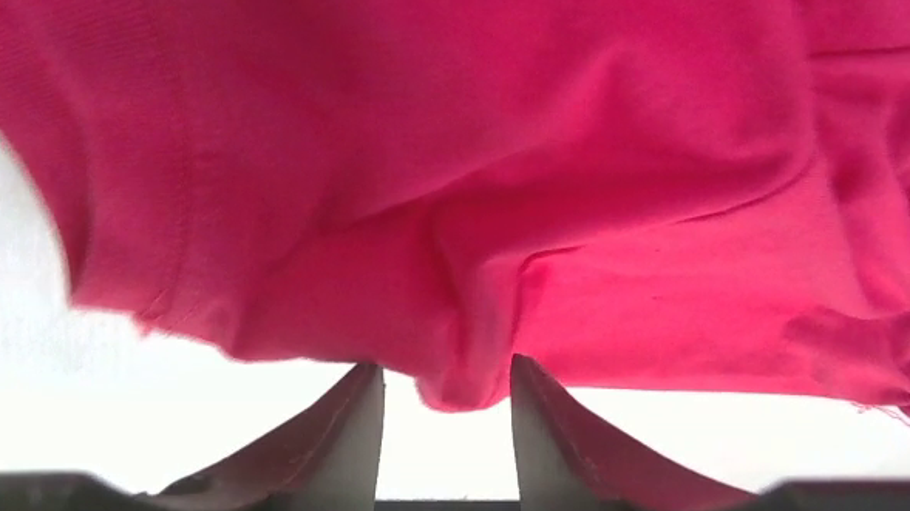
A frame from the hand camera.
How far must you still advance to be level with the crimson-pink t-shirt at (632, 155)? A rough figure will do.
26 millimeters.

lateral offset of the crimson-pink t-shirt at (632, 155) from the gripper fingers? A rough figure will do.
Right: 41 millimeters.

